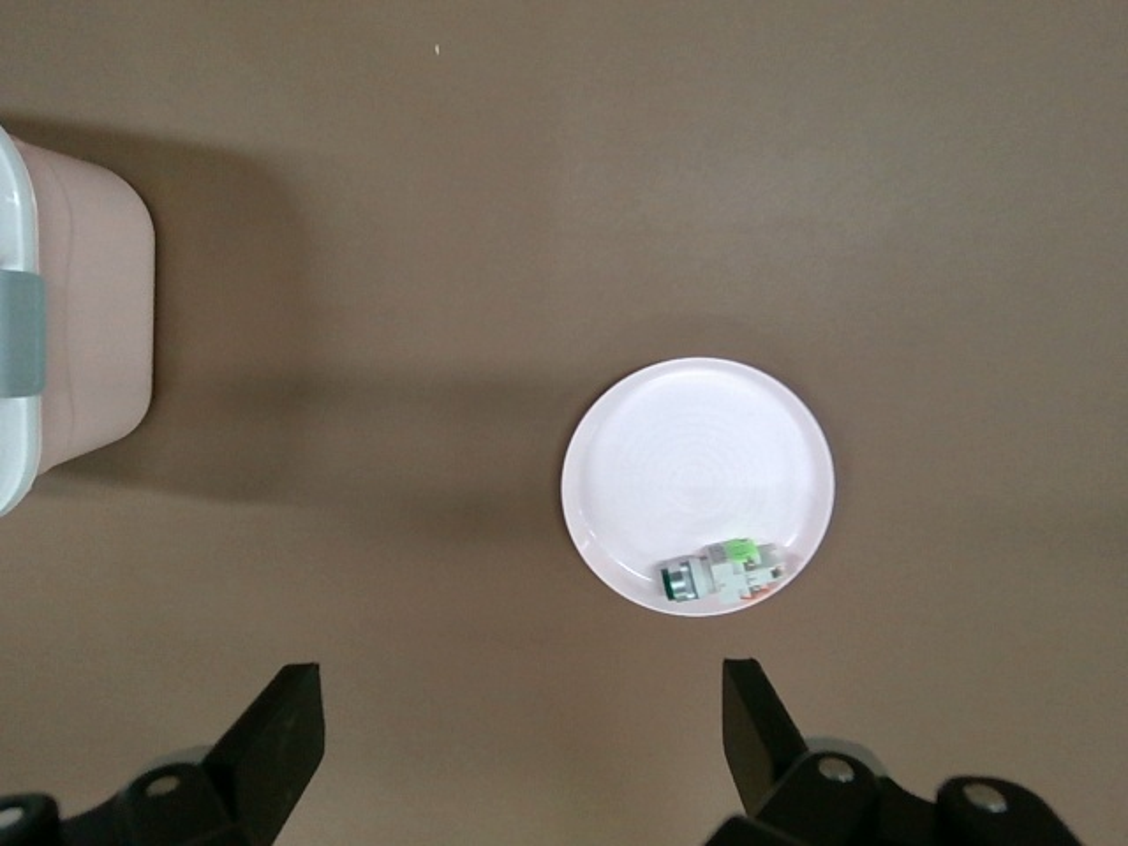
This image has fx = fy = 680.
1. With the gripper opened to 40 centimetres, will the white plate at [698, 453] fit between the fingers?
Yes
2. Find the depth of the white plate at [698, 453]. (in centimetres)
About 48 centimetres from the camera.
